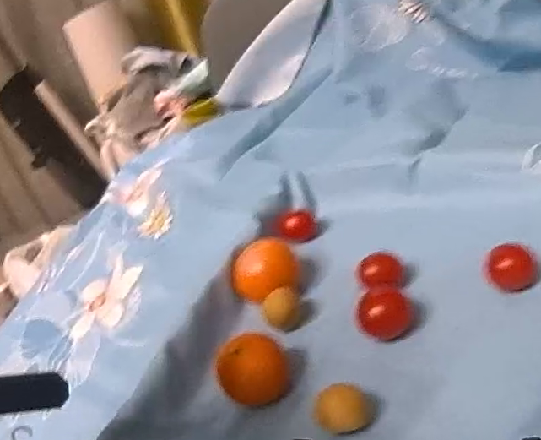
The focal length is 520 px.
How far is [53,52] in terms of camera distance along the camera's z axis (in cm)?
151.1

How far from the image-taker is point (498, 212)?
1.094 ft

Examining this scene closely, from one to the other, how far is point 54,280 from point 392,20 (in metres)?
0.50

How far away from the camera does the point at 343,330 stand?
0.30 meters

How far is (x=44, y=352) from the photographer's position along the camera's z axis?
0.43 metres

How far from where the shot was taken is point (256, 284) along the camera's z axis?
341 mm

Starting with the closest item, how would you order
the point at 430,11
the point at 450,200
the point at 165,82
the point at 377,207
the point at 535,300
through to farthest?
the point at 535,300 → the point at 450,200 → the point at 377,207 → the point at 430,11 → the point at 165,82

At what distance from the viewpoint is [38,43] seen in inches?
59.53

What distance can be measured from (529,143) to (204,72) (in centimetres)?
64.9

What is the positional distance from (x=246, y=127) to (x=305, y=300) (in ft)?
1.09

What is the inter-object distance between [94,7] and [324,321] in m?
1.14

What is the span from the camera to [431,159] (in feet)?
1.24

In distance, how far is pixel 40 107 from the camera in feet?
4.50

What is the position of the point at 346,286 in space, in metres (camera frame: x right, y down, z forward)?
(0.050, 0.044, 0.339)

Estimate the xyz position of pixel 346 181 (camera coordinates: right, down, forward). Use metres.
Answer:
(0.060, -0.031, 0.417)

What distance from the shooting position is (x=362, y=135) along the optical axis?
1.520 feet

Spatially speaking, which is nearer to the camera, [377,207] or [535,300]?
[535,300]

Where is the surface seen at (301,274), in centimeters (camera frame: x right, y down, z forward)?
(2.1, 3.7, 35.2)

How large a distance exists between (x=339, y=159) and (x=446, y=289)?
6.97 inches

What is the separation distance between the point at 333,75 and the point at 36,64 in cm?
131.1

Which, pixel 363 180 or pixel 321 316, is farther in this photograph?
pixel 363 180

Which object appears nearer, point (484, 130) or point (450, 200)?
point (450, 200)

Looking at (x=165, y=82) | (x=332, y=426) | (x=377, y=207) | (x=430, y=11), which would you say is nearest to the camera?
(x=332, y=426)
